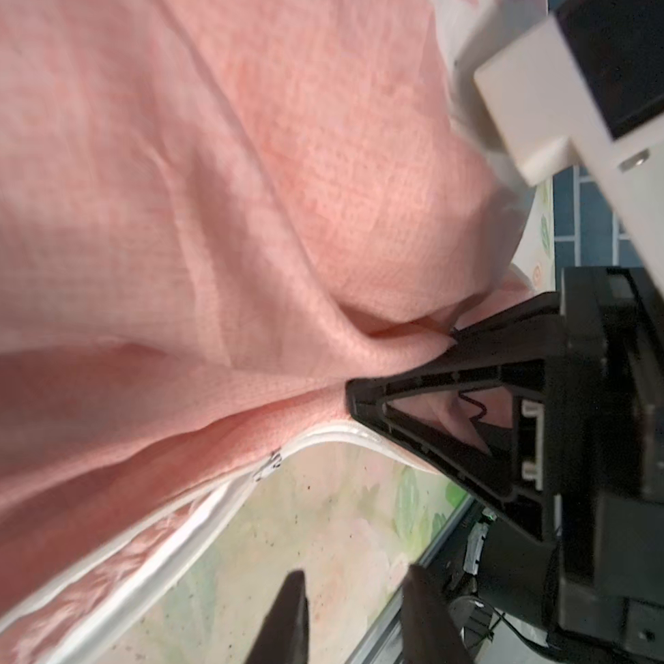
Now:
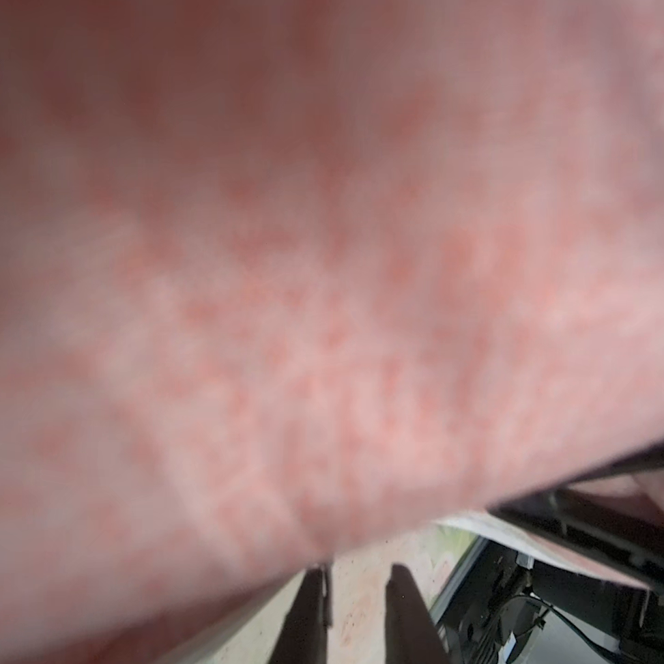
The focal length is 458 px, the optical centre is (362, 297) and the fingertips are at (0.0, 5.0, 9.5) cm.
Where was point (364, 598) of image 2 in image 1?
[331, 581]
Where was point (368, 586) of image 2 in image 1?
[334, 572]
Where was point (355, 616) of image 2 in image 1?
[325, 597]
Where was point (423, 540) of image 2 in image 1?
[381, 540]
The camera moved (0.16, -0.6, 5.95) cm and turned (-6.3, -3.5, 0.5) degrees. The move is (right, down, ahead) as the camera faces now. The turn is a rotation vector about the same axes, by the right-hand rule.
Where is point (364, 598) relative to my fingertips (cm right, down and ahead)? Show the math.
In image 1: (331, 581)
Lens distortion: small
With the camera's turn undone = (331, 581) rotated by (6.3, 3.5, -0.5) degrees = (362, 515)
Shift in y = 515 − 598 = -83 px
Pixels from centre = 515 − 297 = 218 px
Depth = (focal length × move down − pixels from centre × move ahead) / shift = (458 × (-0.6) − 218 × 5.95) / (-83) = (-274.8 − 1297.1) / (-83) = -1571.9 / (-83) = 18.9 cm
Right of the camera ≈ 0.1 cm
Down from the camera ≈ 11.6 cm
From the fingertips = (right, down, depth) − fingertips = (0.1, 11.6, 18.9) − (0.0, 5.0, 9.5) = (0.1, 6.6, 9.4) cm
Would the fingertips close on that exact spot? no
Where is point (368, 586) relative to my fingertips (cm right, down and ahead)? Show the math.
In image 1: (334, 572)
Lens distortion: small
With the camera's turn undone = (334, 572) rotated by (6.3, 3.5, -0.5) degrees = (365, 507)
Shift in y = 507 − 586 = -79 px
Pixels from centre = 507 − 297 = 210 px
Depth = (focal length × move down − pixels from centre × move ahead) / shift = (458 × (-0.6) − 210 × 5.95) / (-79) = (-274.8 − 1249.5) / (-79) = -1524.3 / (-79) = 19.3 cm
Right of the camera ≈ 0.2 cm
Down from the camera ≈ 11.4 cm
From the fingertips = (right, down, depth) − fingertips = (0.2, 11.4, 19.3) − (0.0, 5.0, 9.5) = (0.2, 6.4, 9.8) cm
Would the fingertips close on that exact spot? no
